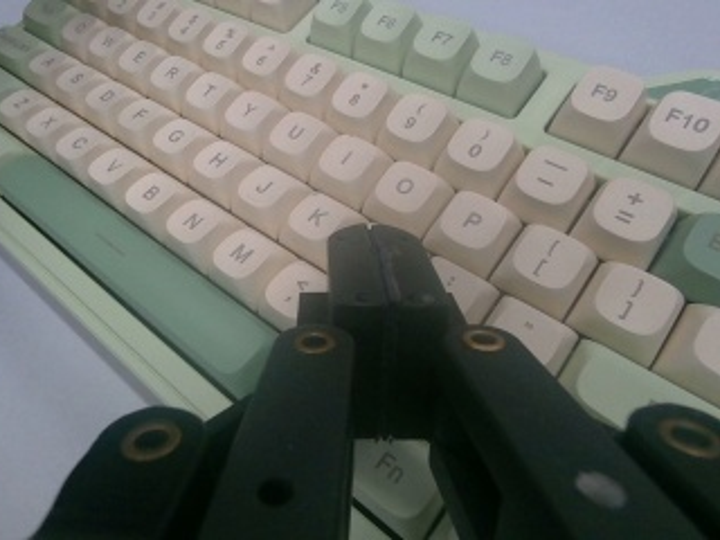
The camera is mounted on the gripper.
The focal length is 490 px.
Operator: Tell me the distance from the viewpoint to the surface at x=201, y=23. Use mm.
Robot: 166
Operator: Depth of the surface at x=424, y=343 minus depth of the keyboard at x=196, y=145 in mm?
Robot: -65
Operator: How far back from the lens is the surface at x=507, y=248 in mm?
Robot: 116
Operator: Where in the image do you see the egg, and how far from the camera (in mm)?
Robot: not visible
